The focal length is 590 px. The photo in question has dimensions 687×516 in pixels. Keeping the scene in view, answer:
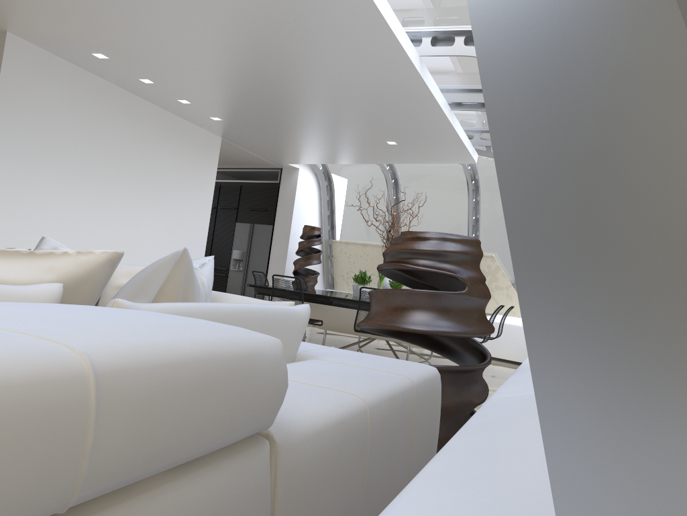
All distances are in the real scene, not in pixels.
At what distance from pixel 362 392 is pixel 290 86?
17.3 ft

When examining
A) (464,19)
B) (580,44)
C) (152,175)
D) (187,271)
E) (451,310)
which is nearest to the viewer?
(580,44)

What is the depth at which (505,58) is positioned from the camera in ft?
1.42

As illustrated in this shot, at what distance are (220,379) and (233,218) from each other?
11385 mm

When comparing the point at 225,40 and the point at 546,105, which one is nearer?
the point at 546,105

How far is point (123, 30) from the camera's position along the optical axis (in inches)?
211

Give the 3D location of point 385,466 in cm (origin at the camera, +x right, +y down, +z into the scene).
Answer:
(11, 55, 158)

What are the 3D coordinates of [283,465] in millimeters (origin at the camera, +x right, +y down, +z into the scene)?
(-104, 358, 1026)

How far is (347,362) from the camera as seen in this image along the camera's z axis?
1991 mm

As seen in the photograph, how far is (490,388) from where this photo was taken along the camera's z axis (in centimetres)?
652

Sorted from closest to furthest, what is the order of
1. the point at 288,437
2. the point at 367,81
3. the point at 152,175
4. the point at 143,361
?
the point at 143,361
the point at 288,437
the point at 367,81
the point at 152,175

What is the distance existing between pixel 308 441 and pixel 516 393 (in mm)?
1021

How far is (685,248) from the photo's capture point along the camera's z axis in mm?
383

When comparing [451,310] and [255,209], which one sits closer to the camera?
[451,310]

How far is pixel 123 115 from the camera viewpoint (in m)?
7.34

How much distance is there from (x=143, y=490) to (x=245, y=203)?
11301mm

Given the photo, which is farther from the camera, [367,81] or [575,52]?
[367,81]

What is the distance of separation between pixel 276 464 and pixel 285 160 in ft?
31.9

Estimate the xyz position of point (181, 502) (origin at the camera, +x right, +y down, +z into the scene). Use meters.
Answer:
(-0.20, 0.31, 0.75)

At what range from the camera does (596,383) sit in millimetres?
395

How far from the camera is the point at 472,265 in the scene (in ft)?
9.14

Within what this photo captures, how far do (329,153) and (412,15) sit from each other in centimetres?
445

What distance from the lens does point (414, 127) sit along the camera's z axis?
722cm
